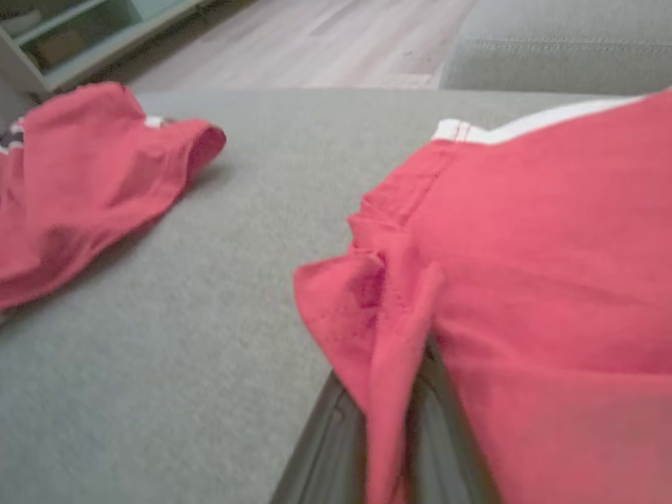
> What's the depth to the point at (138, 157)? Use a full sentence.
In camera coordinates, the point at (138, 157) has a depth of 9.9 inches.
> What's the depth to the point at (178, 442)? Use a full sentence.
In camera coordinates, the point at (178, 442) has a depth of 5.5 inches.
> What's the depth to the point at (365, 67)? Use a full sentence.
In camera coordinates, the point at (365, 67) has a depth of 49.1 inches.
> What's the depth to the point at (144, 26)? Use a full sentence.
In camera coordinates, the point at (144, 26) has a depth of 71.3 inches.
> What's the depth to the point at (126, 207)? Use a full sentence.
In camera coordinates, the point at (126, 207) has a depth of 9.5 inches.
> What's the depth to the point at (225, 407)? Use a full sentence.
In camera coordinates, the point at (225, 407) has a depth of 5.6 inches.
